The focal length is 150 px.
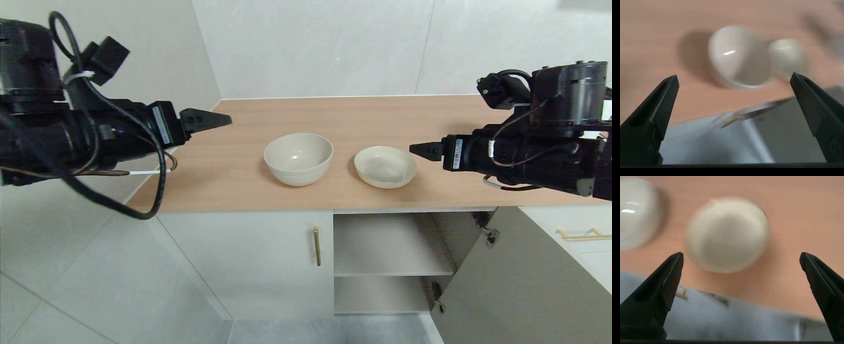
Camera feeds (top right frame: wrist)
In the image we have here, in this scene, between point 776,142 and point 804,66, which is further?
point 776,142

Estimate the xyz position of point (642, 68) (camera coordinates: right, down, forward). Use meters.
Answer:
(-0.142, -0.025, 0.230)

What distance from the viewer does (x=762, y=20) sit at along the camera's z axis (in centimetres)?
47.3

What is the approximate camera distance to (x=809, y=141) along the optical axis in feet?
2.479

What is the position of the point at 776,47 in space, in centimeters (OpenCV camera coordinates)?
(12.0, -9.9, 41.9)

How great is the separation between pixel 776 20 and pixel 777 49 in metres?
0.160

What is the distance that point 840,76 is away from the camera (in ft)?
1.691

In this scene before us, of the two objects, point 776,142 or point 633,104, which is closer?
point 633,104

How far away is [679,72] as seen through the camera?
254 mm

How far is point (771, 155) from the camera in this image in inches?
39.64

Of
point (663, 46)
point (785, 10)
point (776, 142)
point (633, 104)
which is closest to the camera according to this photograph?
point (633, 104)

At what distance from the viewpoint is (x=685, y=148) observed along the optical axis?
3.009 feet

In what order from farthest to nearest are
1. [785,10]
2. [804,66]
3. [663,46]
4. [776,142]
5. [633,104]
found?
[776,142]
[785,10]
[804,66]
[663,46]
[633,104]

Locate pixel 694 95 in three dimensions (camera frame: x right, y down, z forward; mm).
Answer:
(-63, 19, 246)

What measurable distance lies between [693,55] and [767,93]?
17.0 cm

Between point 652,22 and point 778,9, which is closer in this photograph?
point 652,22

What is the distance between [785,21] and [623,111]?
1.805 feet

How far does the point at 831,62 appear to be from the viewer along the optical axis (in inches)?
21.24

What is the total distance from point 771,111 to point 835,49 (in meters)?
0.455

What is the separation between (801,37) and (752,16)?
200mm

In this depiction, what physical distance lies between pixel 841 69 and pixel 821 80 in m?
0.169

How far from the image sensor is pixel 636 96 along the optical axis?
206 millimetres

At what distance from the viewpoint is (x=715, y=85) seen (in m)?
0.275
